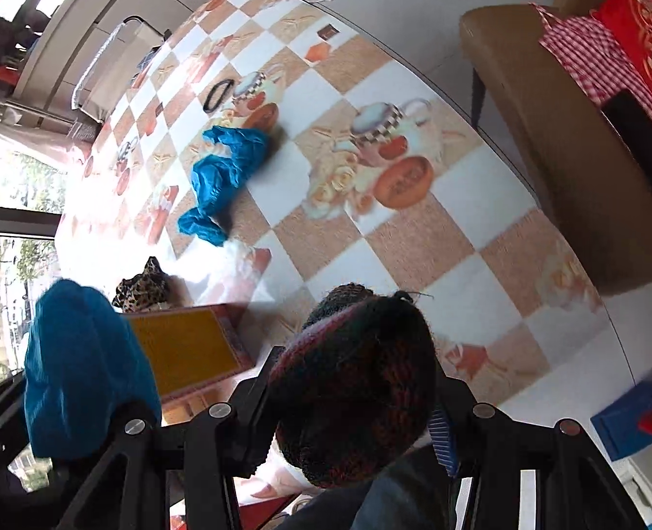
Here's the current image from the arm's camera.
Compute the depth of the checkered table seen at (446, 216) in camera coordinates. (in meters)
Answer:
0.214m.
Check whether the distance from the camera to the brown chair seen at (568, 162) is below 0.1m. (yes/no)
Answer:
No.
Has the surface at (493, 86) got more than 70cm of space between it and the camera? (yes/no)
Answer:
No.
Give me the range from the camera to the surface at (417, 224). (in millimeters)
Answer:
224mm.
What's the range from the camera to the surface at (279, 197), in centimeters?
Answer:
27.8cm.
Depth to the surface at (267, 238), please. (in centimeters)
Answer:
28.2cm.
